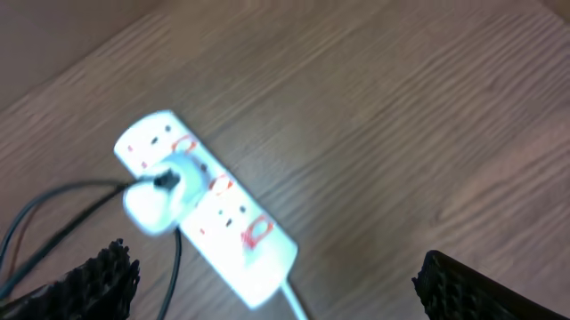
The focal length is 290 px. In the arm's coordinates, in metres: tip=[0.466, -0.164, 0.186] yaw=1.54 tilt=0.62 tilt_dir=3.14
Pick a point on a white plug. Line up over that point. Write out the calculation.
White plug: at (156, 200)
Where the gripper would land: (287, 233)
Offset right in the image ≈ -0.107 m
Offset up in the image ≈ 0.027 m
Image right, in the arm's axes = (cos(yaw), sin(yaw)) = (cos(1.54), sin(1.54)) = (0.031, 1.000)
Image up, in the arm's axes = (-sin(yaw), cos(yaw)) = (-1.000, 0.031)
Move = offset right · image right + offset up · image up = -0.107 · (0.031, 1.000) + 0.027 · (-1.000, 0.031) = (-0.030, -0.106) m
Target = tip + move = (0.466, -0.164) + (-0.030, -0.106) = (0.436, -0.270) m
Distance to move = √((-0.030)² + (-0.106)²) = 0.110 m
Lined up before the move (within 0.02 m)? 0.110 ≥ 0.02, so no
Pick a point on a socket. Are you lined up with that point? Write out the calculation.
Socket: at (209, 209)
Where the gripper would land: (287, 233)
Offset right in the image ≈ -0.071 m
Offset up in the image ≈ 0.021 m
Image right, in the arm's axes = (cos(yaw), sin(yaw)) = (cos(1.54), sin(1.54)) = (0.031, 1.000)
Image up, in the arm's axes = (-sin(yaw), cos(yaw)) = (-1.000, 0.031)
Move = offset right · image right + offset up · image up = -0.071 · (0.031, 1.000) + 0.021 · (-1.000, 0.031) = (-0.023, -0.070) m
Target = tip + move = (0.466, -0.164) + (-0.023, -0.070) = (0.443, -0.234) m
Distance to move = √((-0.023)² + (-0.070)²) = 0.074 m
Lined up (within 0.02 m)? 0.074 ≥ 0.02, so no
